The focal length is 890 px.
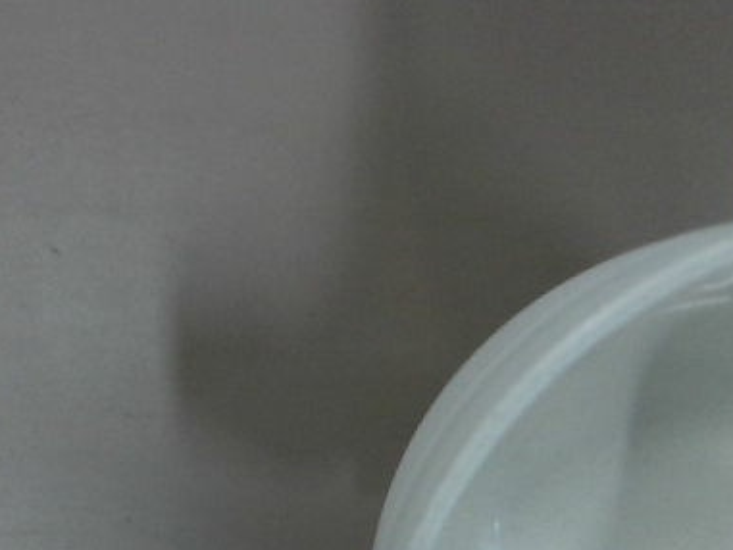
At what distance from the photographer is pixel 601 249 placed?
21.8 cm

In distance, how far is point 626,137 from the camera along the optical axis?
8.47 inches

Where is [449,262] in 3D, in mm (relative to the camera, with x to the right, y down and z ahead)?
(19, -3, 213)

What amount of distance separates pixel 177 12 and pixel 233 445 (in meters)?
0.101

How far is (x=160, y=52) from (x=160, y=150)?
0.021 meters

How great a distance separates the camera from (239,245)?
0.206 m

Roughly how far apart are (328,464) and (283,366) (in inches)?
1.08

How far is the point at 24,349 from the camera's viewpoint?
20.2 centimetres

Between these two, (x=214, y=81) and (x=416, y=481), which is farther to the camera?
(x=214, y=81)

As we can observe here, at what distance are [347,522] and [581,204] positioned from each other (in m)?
0.096

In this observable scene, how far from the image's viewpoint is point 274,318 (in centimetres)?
20.9

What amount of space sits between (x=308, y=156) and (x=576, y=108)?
6.3cm

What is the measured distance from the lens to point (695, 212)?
220mm

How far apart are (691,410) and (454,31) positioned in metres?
0.100

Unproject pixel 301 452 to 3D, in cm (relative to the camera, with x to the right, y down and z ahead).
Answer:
(-1.6, 4.4, 21.5)

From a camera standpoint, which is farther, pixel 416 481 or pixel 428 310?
pixel 428 310

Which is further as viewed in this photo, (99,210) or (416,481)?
(99,210)

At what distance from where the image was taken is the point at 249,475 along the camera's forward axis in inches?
8.44

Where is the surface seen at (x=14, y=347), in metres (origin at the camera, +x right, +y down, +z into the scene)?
(-0.082, 0.017, 0.202)

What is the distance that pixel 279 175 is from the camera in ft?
0.672

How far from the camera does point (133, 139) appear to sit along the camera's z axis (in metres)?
0.199
